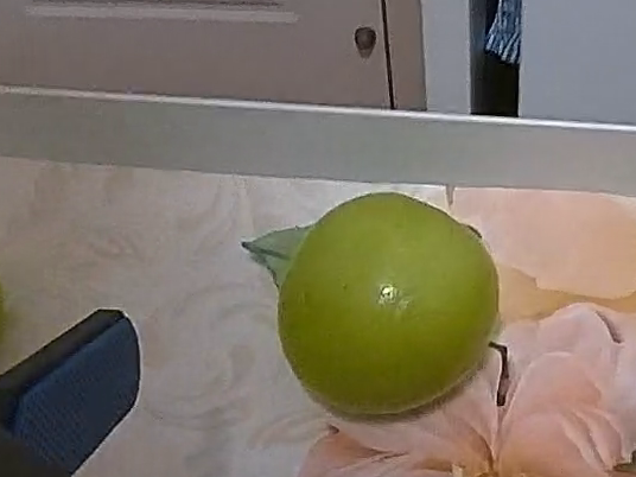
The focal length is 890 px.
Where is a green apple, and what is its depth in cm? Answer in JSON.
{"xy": [387, 294], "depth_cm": 20.8}
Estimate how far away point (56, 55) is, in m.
1.495
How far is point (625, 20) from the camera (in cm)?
31.8
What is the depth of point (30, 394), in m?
0.093
